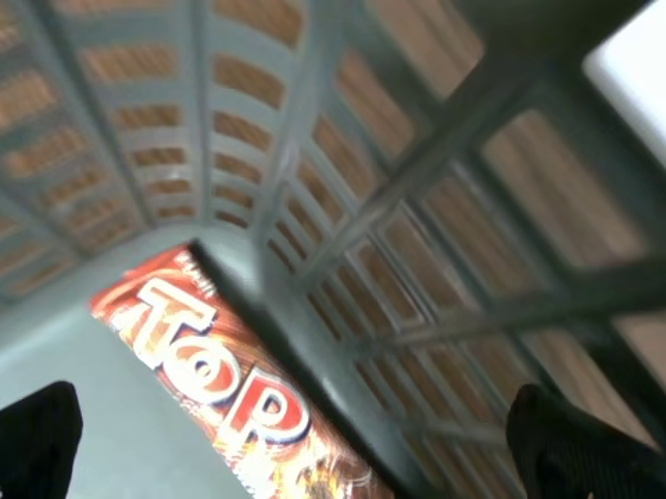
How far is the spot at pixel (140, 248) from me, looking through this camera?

7.5 inches

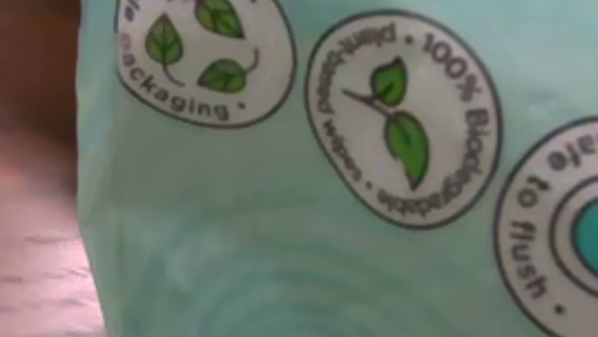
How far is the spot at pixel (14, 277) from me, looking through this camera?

4.4 inches

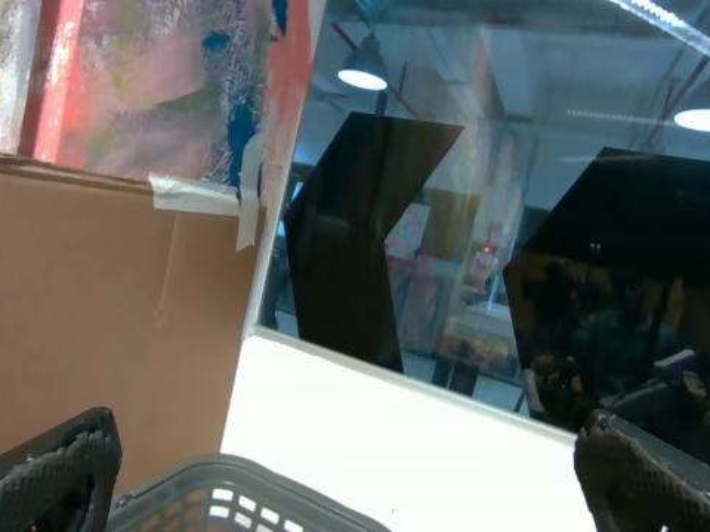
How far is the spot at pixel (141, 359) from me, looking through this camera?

26.4 inches

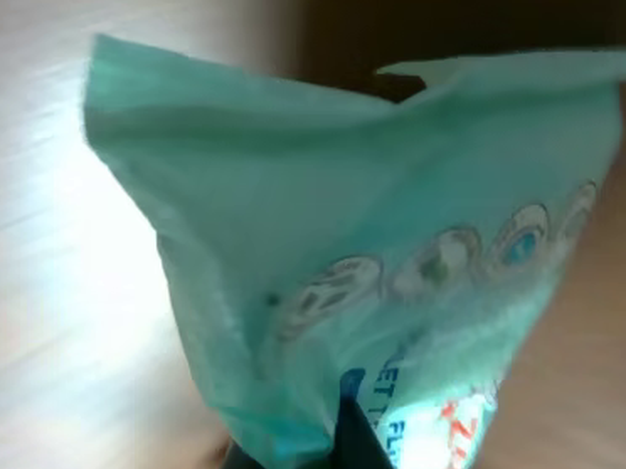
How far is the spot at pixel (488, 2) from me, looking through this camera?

3.5 inches

